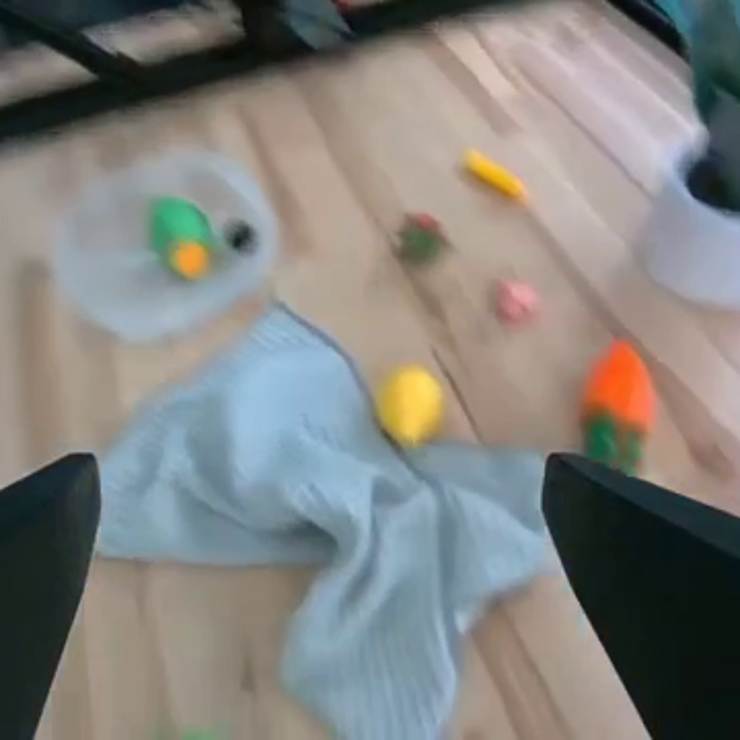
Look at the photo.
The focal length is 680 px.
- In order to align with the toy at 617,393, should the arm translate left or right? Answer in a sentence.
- To reach the toy at 617,393, the hand has to go right.
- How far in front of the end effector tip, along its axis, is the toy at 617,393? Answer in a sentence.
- Looking down the gripper's axis, the fingertips are behind the toy at 617,393 by 27.3 centimeters.
